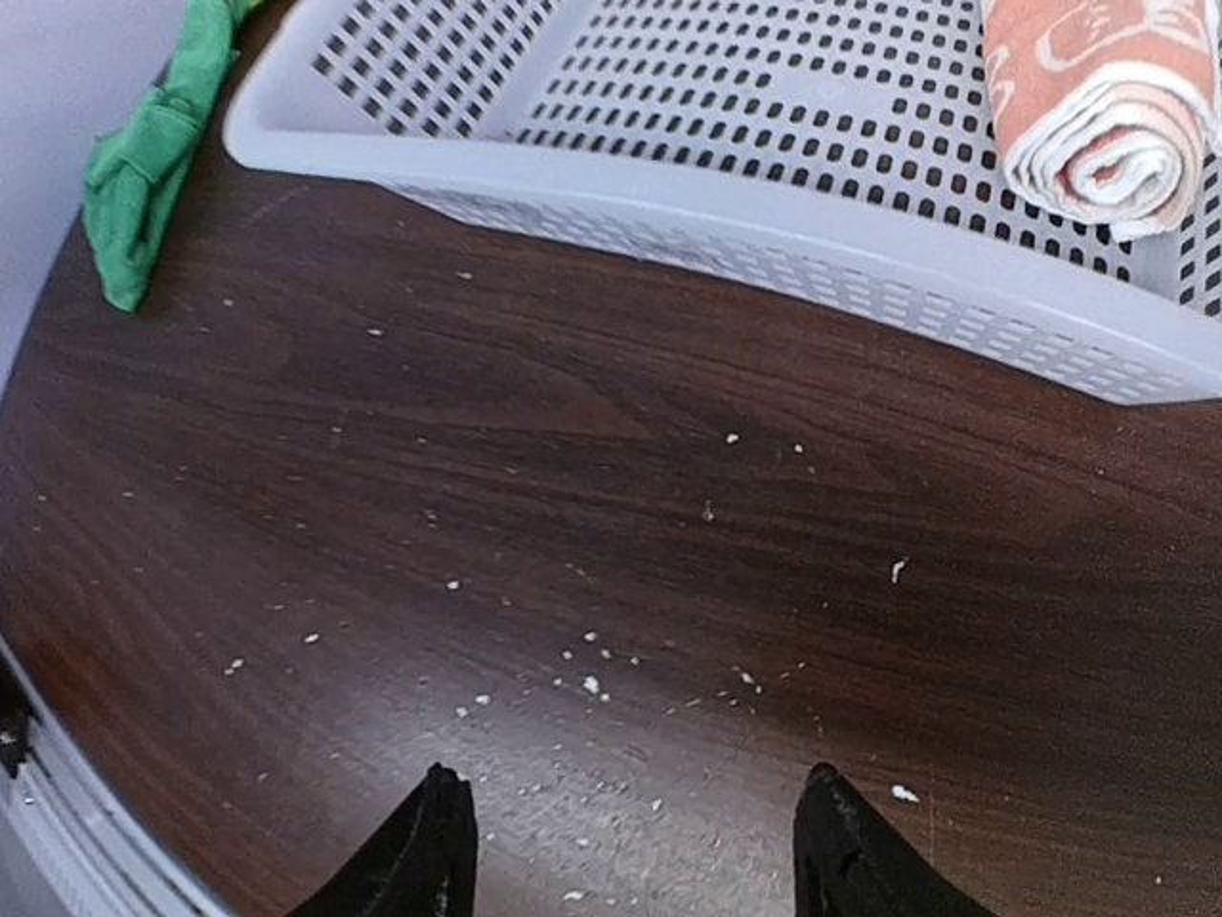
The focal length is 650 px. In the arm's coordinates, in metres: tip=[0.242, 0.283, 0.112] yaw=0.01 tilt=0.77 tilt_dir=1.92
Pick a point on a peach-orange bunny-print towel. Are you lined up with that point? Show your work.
Peach-orange bunny-print towel: pixel (1100, 85)
Where the gripper would land if lowered straight down: (730, 727)
Gap right in the picture ≈ 0.135 m
Gap up in the picture ≈ 0.163 m
Picture right, in the arm's axes = (cos(yaw), sin(yaw)) = (cos(0.01), sin(0.01)) = (1.000, 0.010)
Picture up, in the arm's axes = (-sin(yaw), cos(yaw)) = (-0.010, 1.000)
Move = gap right * picture right + gap up * picture up = 0.135 * (1.000, 0.010) + 0.163 * (-0.010, 1.000) = (0.133, 0.164) m
Target = tip + move = (0.242, 0.283) + (0.133, 0.164) = (0.375, 0.447) m
Length of the move = sqrt(0.133^2 + 0.164^2) = 0.211 m
Lined up (within 0.02 m)? 0.211 >= 0.02, so no
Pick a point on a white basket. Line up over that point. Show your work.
White basket: pixel (795, 148)
Where the gripper would land if lowered straight down: (730, 727)
Gap right in the picture ≈ 0.040 m
Gap up in the picture ≈ 0.201 m
Picture right, in the arm's axes = (cos(yaw), sin(yaw)) = (cos(0.01), sin(0.01)) = (1.000, 0.010)
Picture up, in the arm's axes = (-sin(yaw), cos(yaw)) = (-0.010, 1.000)
Move = gap right * picture right + gap up * picture up = 0.040 * (1.000, 0.010) + 0.201 * (-0.010, 1.000) = (0.038, 0.201) m
Target = tip + move = (0.242, 0.283) + (0.038, 0.201) = (0.280, 0.484) m
Length of the move = sqrt(0.038^2 + 0.201^2) = 0.205 m
Lined up before moving (within 0.02 m)? 0.205 >= 0.02, so no
